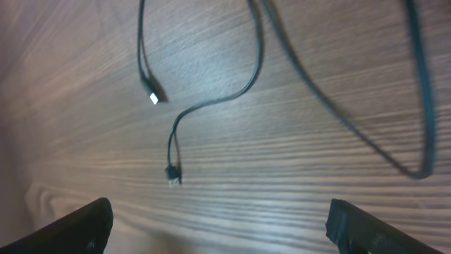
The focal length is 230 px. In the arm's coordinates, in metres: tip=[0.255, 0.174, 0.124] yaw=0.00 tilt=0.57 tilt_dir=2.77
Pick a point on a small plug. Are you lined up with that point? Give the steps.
Small plug: pixel (173, 173)
Going straight down, the gripper lands at: (300, 136)
Offset right in the image ≈ -0.157 m
Offset up in the image ≈ -0.073 m
Image right, in the arm's axes = (cos(yaw), sin(yaw)) = (cos(0.00), sin(0.00)) = (1.000, 0.000)
Image up, in the arm's axes = (-sin(yaw), cos(yaw)) = (0.000, 1.000)
Move = offset right * image right + offset up * image up = -0.157 * (1.000, 0.000) + (-0.073) * (0.000, 1.000) = (-0.157, -0.073) m
Goal = tip + move = (0.255, 0.174) + (-0.157, -0.073) = (0.098, 0.101) m
Distance to move = sqrt((-0.157)^2 + (-0.073)^2) = 0.173 m
Lined up (within 0.02 m)? 0.173 >= 0.02, so no
